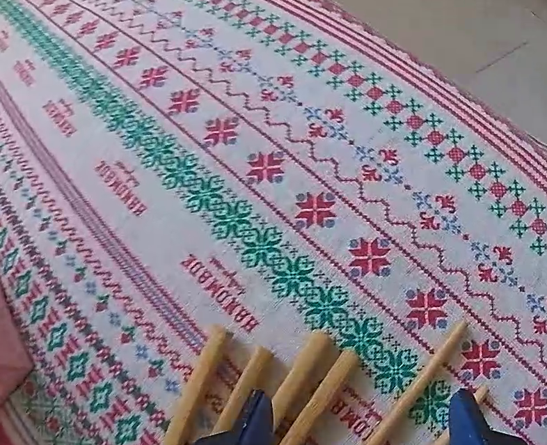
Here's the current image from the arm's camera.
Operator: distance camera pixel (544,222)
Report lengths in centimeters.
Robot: Roughly 14.8 centimeters from the viewpoint.
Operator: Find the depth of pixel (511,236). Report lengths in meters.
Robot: The depth is 0.149 meters.
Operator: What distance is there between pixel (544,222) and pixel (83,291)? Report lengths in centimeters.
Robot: Around 19.8 centimeters.
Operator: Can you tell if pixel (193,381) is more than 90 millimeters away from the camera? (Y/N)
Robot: Y
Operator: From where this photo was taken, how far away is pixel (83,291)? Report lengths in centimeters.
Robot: Maybe 17.7 centimeters.
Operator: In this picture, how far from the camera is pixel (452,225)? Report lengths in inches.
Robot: Maybe 6.1 inches.
